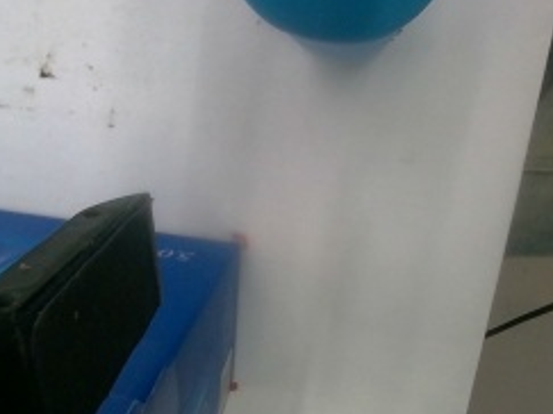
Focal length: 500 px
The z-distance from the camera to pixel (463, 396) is 29 centimetres.
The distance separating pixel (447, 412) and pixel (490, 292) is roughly 8 centimetres.
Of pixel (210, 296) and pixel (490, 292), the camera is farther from pixel (490, 292).
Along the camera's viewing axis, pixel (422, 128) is 25 centimetres out.
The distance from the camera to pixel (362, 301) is 28 centimetres.
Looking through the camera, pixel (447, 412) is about 29 centimetres away.
